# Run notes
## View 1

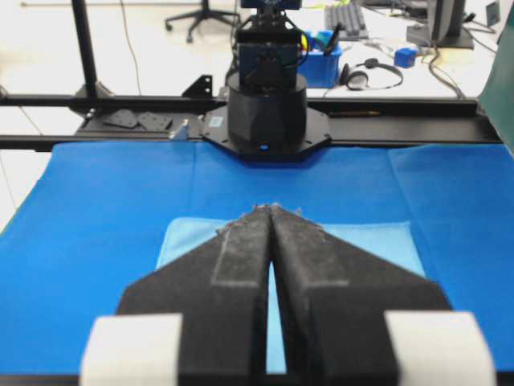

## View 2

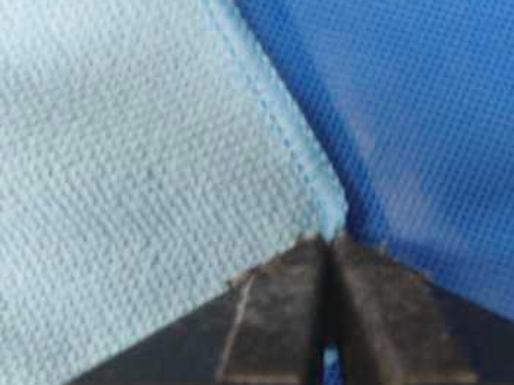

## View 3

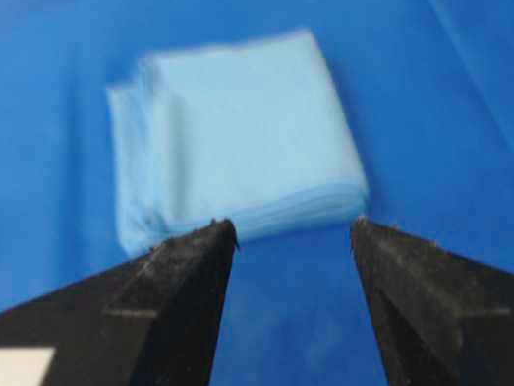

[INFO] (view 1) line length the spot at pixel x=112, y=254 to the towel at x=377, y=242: 12in
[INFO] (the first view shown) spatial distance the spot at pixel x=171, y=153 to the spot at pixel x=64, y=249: 10in
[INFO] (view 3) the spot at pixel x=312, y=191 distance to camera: 15in
